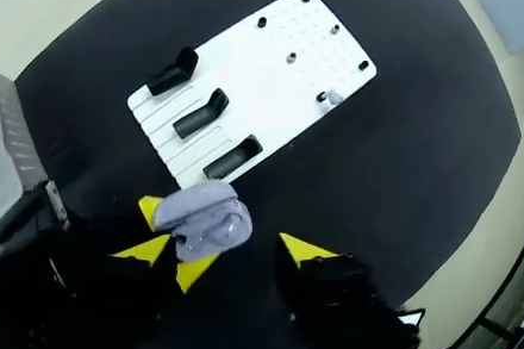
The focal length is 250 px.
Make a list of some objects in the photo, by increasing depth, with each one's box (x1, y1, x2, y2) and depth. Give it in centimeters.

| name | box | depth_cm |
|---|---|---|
| black curved plastic part | [173, 88, 229, 139] | 26.2 |
| black curved plastic part | [204, 136, 262, 180] | 26.3 |
| black curved plastic part | [146, 46, 199, 95] | 27.3 |

